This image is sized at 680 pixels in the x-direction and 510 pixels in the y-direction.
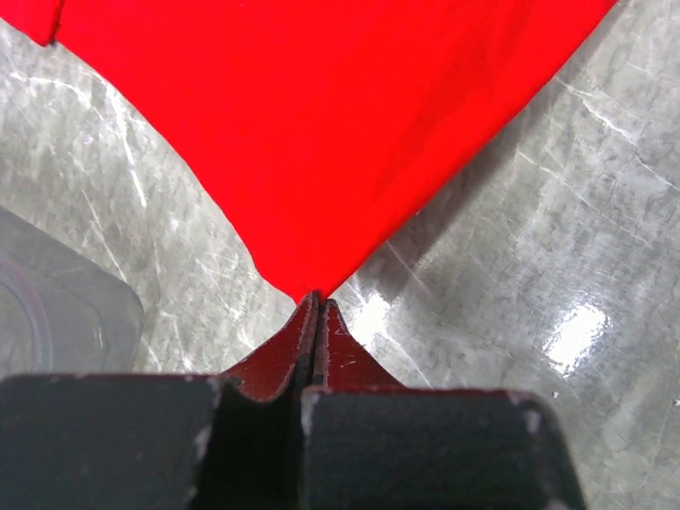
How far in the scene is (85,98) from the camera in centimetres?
27.5

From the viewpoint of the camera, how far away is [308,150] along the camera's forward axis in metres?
0.214

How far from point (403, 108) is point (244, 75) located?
0.092 metres

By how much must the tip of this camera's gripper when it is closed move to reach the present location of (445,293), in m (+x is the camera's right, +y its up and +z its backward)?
(0.057, 0.001, -0.049)

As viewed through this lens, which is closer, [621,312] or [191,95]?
[621,312]

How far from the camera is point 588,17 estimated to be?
164 mm

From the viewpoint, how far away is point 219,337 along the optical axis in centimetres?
24.7

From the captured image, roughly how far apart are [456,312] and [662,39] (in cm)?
13.7

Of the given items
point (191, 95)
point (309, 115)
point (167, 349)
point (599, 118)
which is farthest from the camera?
point (167, 349)

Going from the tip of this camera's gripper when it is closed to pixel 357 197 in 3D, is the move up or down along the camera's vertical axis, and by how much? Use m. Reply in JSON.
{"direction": "up", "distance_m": 0.048}

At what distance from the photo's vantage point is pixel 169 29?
0.791 ft

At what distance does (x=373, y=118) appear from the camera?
0.652ft

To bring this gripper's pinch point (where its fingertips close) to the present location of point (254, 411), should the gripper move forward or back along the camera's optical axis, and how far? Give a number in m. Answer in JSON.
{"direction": "back", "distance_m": 0.107}

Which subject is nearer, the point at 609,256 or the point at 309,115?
the point at 609,256

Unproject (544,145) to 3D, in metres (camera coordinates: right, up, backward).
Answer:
(0.089, 0.049, -0.178)

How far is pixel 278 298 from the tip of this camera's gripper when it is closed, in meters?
0.086

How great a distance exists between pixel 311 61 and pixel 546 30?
0.351ft

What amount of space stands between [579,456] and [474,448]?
194mm

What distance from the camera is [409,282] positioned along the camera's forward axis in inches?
8.02

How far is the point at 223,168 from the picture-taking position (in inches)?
9.28

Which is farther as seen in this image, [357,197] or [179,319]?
[179,319]

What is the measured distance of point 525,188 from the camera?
7.18 inches

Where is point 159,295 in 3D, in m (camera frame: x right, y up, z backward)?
(-0.113, -0.024, -0.262)

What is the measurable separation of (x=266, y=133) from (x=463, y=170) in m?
0.105

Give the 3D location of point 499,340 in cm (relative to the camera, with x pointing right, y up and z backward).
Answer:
(7.4, -3.8, -19.0)

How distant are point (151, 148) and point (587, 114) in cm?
23.6

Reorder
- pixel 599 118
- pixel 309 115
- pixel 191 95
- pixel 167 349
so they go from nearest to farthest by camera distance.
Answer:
pixel 599 118 → pixel 309 115 → pixel 191 95 → pixel 167 349
